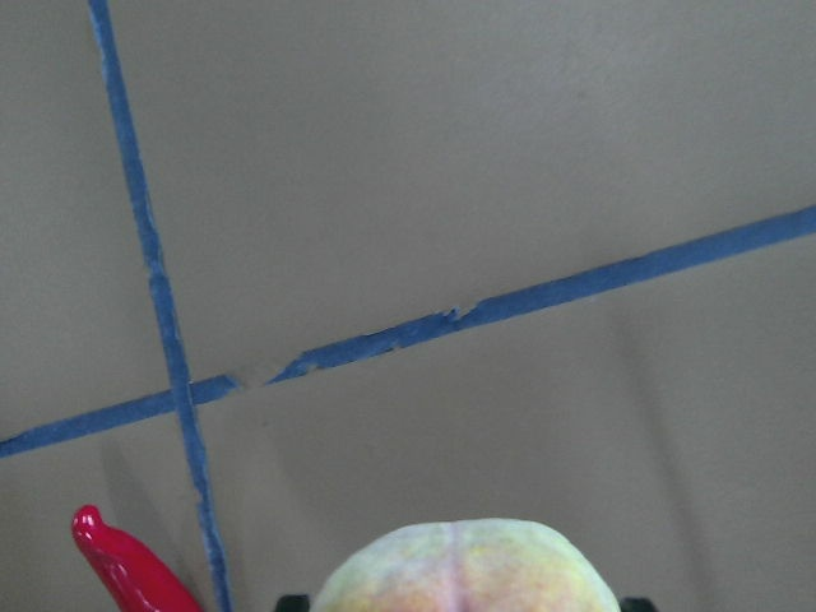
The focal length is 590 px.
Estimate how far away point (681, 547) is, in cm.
22.7
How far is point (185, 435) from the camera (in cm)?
26.8
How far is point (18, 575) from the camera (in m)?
0.28
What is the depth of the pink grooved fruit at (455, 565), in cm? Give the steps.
Physical size: about 6.6 cm
Endpoints: (342, 565), (590, 565)
Size in pixels = 590 - 342 = 248 px
Depth = focal length * physical size / size in pixels = 590 * 6.6 / 248 = 15.7 cm
